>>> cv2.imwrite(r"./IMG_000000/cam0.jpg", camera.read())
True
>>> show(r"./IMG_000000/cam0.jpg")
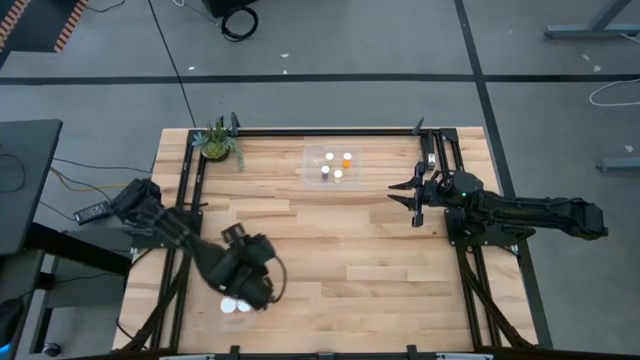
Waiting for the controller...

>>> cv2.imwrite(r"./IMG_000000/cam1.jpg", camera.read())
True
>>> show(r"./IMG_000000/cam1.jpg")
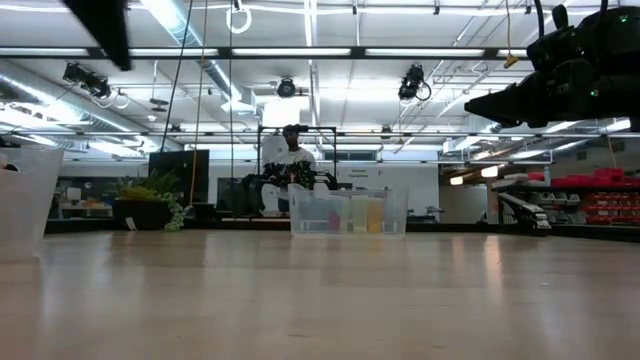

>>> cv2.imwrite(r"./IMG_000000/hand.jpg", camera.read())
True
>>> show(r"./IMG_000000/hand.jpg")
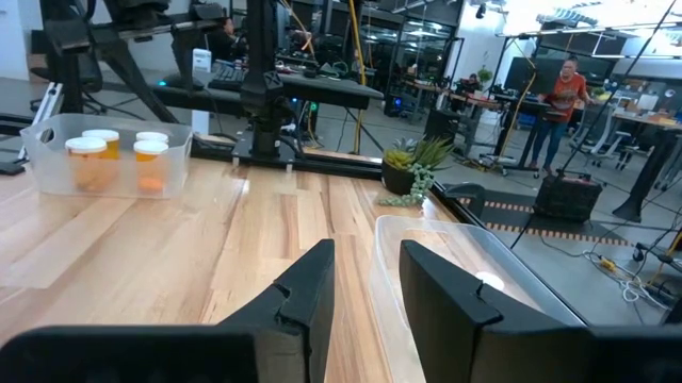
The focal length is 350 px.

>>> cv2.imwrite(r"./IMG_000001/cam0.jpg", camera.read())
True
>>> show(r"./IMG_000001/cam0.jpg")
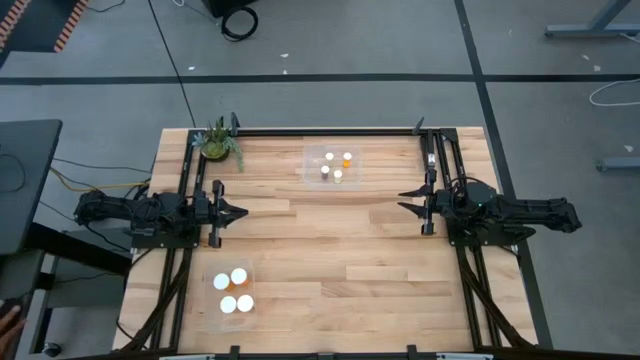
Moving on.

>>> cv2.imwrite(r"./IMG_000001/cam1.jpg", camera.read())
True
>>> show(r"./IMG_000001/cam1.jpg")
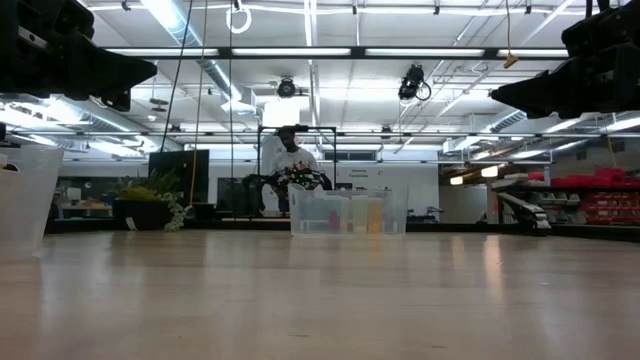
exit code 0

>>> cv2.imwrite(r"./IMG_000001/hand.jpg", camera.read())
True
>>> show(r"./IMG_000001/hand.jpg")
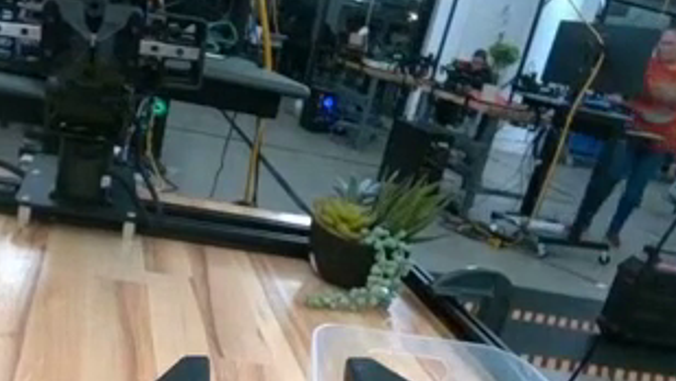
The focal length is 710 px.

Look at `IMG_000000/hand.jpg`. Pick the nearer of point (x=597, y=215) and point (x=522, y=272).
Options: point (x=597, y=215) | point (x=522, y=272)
point (x=522, y=272)

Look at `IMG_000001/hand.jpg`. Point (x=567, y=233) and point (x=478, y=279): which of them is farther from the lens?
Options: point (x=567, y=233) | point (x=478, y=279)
point (x=567, y=233)

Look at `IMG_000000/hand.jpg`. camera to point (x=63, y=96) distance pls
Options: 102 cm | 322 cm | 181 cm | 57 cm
57 cm

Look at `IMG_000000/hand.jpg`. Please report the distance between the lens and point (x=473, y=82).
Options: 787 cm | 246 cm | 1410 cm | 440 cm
440 cm

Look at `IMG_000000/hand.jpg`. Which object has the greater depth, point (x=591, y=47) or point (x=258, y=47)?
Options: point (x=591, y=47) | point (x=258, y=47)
point (x=591, y=47)

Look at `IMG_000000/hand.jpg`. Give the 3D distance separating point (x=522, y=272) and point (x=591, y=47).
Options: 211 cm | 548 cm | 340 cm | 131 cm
548 cm

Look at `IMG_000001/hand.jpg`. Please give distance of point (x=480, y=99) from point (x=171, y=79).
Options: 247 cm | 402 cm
402 cm

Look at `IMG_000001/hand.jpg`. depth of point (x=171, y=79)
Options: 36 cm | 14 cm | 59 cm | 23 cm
59 cm

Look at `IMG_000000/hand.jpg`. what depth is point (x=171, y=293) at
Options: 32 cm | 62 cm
32 cm

